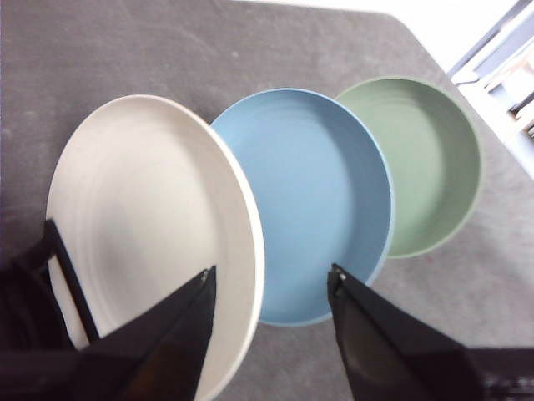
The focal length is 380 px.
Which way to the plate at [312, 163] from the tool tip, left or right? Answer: right
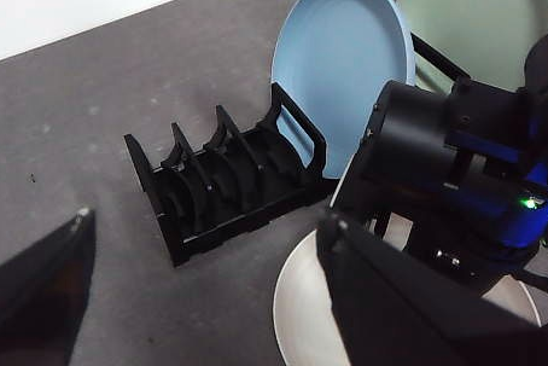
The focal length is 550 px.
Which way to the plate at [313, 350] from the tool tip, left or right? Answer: right
